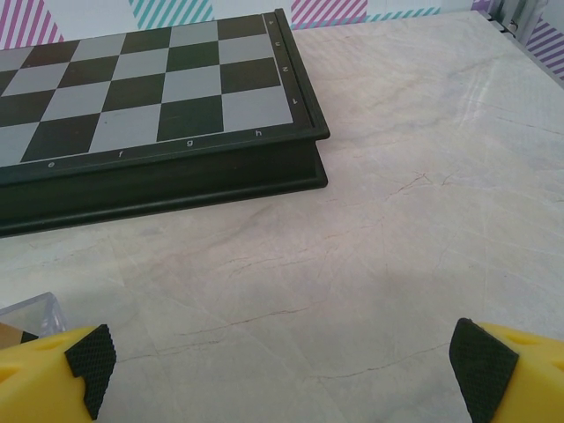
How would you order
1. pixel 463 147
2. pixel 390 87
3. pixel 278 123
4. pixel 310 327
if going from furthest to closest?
1. pixel 390 87
2. pixel 463 147
3. pixel 278 123
4. pixel 310 327

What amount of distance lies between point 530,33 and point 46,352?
498 mm

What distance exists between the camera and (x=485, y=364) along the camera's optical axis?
0.08m

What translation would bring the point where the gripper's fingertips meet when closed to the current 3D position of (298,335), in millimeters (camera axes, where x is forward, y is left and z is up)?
(71, -8, -23)

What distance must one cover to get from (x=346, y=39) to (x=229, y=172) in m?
0.23

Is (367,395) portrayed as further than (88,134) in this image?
No

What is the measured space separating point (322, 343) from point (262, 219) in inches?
3.20

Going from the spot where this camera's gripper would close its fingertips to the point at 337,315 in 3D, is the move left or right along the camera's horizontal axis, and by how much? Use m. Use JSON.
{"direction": "right", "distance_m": 0.027}

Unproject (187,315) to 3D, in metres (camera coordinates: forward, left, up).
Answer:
(0.174, 0.046, -0.052)

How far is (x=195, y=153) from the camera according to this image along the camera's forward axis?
0.624ft

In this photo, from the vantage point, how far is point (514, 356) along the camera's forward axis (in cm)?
7.1

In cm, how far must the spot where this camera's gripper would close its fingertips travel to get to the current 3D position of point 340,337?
7.8

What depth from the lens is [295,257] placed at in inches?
7.54

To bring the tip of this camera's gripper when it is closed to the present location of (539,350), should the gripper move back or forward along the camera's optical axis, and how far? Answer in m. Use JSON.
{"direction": "back", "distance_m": 0.020}

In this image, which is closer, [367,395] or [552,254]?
[367,395]

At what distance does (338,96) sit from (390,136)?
0.07 m

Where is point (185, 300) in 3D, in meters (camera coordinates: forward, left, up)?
(0.180, 0.048, -0.046)

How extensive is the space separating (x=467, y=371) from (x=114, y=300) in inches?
6.54

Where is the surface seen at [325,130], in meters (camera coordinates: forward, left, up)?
(0.189, -0.026, 0.045)

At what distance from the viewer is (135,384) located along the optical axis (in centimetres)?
15.5

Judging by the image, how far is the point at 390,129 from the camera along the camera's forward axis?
256mm

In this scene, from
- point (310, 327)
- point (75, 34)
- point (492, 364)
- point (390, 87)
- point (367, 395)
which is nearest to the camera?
point (492, 364)

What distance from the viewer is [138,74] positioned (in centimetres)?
24.9

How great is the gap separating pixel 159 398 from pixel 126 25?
38.7 centimetres

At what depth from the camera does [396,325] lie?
163mm

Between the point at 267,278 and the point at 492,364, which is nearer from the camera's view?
the point at 492,364

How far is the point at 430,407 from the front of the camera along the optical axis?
14.1 centimetres
